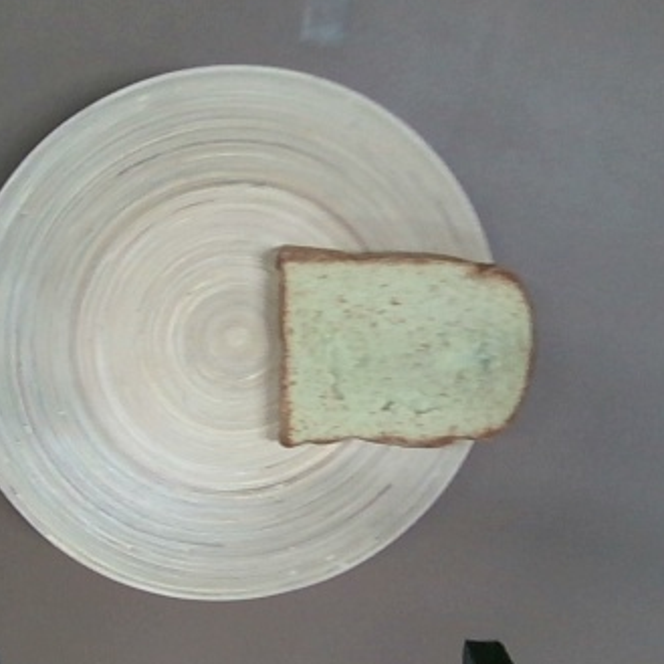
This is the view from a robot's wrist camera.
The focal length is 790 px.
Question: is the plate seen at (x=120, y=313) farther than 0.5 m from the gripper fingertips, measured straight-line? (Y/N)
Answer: N

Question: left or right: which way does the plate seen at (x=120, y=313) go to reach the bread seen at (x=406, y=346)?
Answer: right

